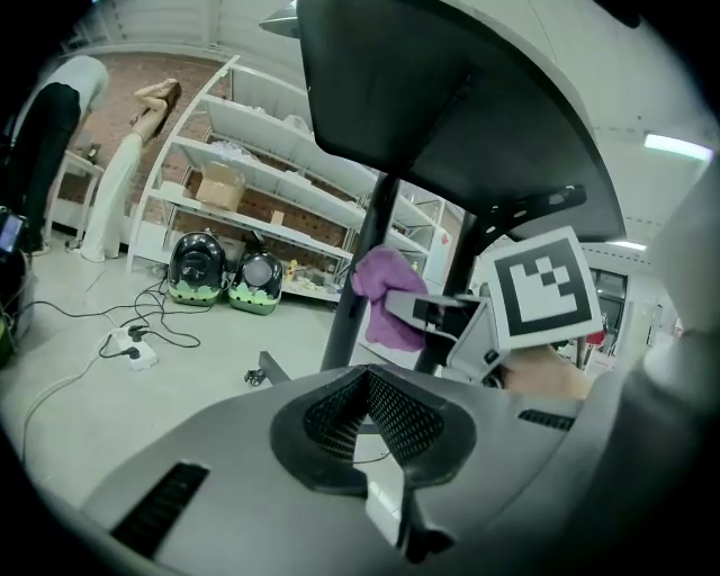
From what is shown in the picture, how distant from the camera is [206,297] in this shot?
2.475 feet

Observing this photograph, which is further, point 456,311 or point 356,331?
point 356,331

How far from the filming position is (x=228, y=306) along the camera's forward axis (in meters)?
0.941

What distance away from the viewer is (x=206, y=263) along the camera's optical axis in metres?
0.712

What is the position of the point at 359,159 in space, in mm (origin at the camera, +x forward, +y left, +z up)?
(243, 4, 206)

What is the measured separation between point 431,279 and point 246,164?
2.601 m

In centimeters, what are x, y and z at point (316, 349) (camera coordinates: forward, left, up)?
(85.7, 23.9, -35.0)

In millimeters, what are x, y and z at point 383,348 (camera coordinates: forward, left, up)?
(945, -124, -374)

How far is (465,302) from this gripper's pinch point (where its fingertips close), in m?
0.080

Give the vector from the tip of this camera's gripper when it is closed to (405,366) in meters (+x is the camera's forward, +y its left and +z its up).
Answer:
(0.674, -0.211, -0.358)

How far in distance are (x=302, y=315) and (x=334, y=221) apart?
4.248 feet

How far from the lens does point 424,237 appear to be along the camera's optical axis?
2483 millimetres

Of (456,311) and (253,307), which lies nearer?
(456,311)

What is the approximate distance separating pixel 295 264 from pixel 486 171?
5.220 ft

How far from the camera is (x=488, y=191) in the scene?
0.216 metres

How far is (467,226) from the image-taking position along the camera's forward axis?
0.315 metres

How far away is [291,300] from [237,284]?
744 millimetres

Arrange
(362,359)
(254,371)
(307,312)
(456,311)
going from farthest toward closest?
(307,312), (362,359), (254,371), (456,311)

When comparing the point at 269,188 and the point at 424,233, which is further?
the point at 424,233

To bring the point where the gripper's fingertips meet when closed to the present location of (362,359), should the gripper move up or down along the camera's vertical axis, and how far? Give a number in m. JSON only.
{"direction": "down", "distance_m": 0.363}

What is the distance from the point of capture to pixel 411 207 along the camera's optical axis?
196.7cm

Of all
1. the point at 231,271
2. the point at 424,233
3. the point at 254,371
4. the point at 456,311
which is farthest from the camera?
the point at 424,233

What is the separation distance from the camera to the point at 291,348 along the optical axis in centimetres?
77.7

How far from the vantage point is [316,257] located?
2.084 metres

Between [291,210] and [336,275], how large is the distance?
0.971 meters

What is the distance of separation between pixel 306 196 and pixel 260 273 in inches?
35.49

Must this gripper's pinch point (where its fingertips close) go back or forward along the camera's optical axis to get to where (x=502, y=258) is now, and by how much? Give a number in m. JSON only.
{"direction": "back", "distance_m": 0.020}
